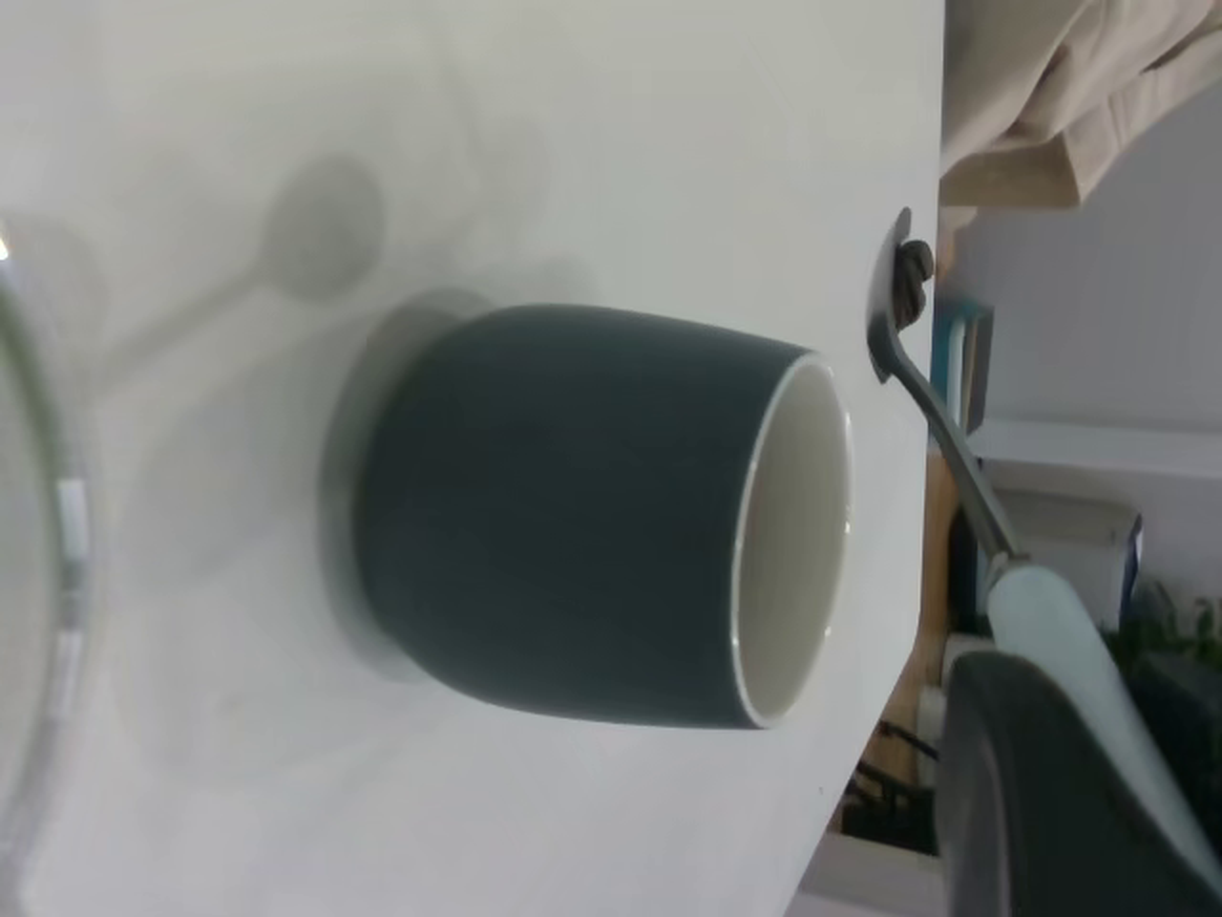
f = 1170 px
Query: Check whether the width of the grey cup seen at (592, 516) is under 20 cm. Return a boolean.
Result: true
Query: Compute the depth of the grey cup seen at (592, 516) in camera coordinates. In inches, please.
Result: 9.1
